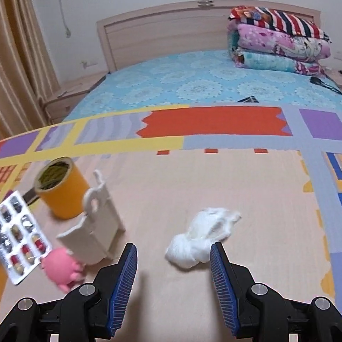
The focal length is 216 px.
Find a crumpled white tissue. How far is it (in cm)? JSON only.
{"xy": [199, 236], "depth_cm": 13.7}
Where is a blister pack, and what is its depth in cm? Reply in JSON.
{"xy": [20, 236], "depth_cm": 17.3}
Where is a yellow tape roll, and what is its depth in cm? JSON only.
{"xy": [60, 187], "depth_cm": 16.5}
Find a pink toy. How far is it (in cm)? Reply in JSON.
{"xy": [60, 267], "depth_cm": 13.8}
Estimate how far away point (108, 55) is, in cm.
150.1
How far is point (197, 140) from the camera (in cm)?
22.8
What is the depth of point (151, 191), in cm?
19.3
